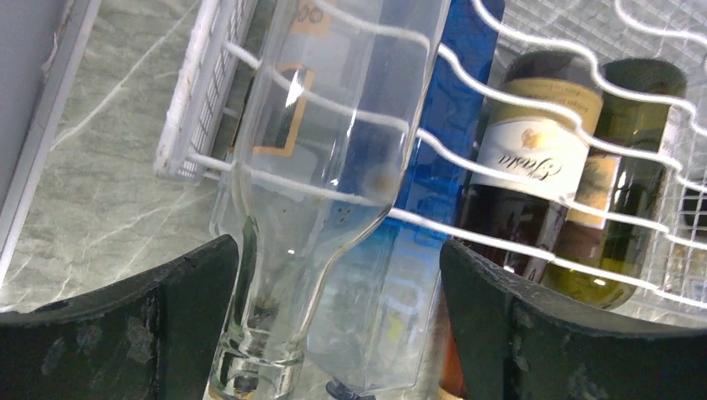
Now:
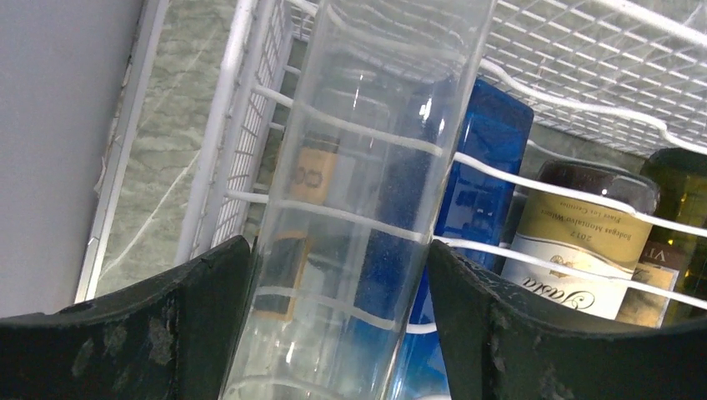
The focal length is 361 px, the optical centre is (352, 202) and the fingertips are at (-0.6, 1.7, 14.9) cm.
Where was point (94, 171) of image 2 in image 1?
[43, 50]
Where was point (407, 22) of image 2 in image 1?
out of view
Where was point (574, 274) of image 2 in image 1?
[543, 145]
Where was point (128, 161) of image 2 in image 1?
[97, 21]
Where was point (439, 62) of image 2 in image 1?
out of view
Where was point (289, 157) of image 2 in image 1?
out of view
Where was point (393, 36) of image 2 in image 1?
out of view
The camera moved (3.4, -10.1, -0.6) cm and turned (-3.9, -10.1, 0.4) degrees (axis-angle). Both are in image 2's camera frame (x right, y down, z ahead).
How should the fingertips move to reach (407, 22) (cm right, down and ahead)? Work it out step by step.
Match in image 1: out of view, so can't triangulate
Depth by eye ≈ 13.0 cm
Right of the camera = (x − centre x) × depth / focal length = (407 − 352) × 13.0 / 361 = 2.0 cm
Down from the camera = (y − centre y) × depth / focal length = (22 − 202) × 13.0 / 361 = -6.5 cm
Offset = (right, down, depth) − fingertips = (2.0, -6.5, 13.0) − (-0.6, 1.7, 14.9) = (2.6, -8.2, -1.9) cm
Would the fingertips close on that exact spot? no
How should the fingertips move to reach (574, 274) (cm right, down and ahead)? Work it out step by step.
Match in image 1: (543, 145)
Lens distortion: small
Without the rotation = (543, 145) rotated by (3.9, 10.1, -0.4) degrees = (637, 109)
Disparity in y = 109 − 274 = -165 px
Pixels from centre = 109 − 202 = -93 px
Depth = (focal length × move down − pixels from centre × move ahead) / disparity = (361 × (-10.1) − (-93) × (-0.6)) / (-165) = (-3646.1 − 55.8) / (-165) = -3701.9 / (-165) = 22.4 cm
Right of the camera ≈ 13.9 cm
Down from the camera ≈ 4.6 cm
Offset = (right, down, depth) − fingertips = (13.9, 4.6, 22.4) − (-0.6, 1.7, 14.9) = (14.5, 2.9, 7.5) cm
Would the fingertips close on that exact spot? no
